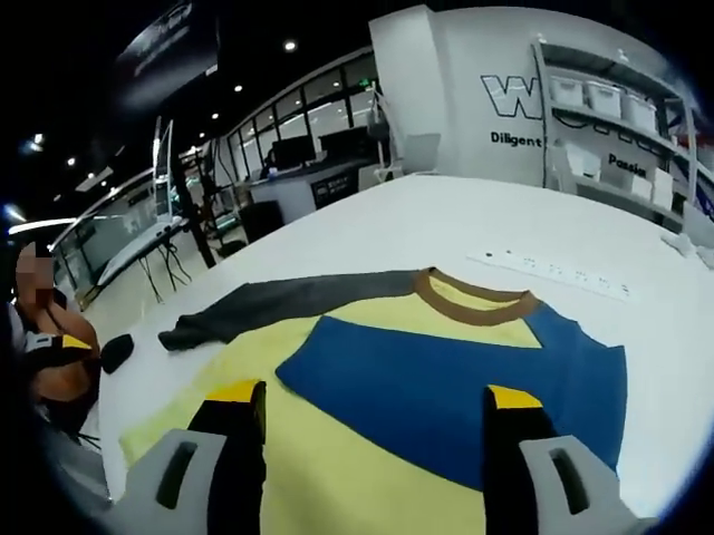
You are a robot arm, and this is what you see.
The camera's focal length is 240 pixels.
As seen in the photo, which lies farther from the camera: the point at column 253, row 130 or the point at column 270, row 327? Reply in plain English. Between the point at column 253, row 130 and the point at column 270, row 327, the object deeper in the scene is the point at column 253, row 130.
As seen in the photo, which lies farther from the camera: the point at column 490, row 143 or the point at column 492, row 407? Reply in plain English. Between the point at column 490, row 143 and the point at column 492, row 407, the object deeper in the scene is the point at column 490, row 143.
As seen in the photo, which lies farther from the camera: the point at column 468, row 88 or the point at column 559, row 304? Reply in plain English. Between the point at column 468, row 88 and the point at column 559, row 304, the object deeper in the scene is the point at column 468, row 88.
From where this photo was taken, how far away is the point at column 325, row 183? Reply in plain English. The range from the camera to the point at column 325, row 183 is 6.5 feet.
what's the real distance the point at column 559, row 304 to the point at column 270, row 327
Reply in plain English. The distance from the point at column 559, row 304 to the point at column 270, row 327 is 1.0 feet.
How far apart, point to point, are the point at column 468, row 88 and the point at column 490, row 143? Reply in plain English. The real-world distance between the point at column 468, row 88 and the point at column 490, row 143 is approximately 2.1 feet.
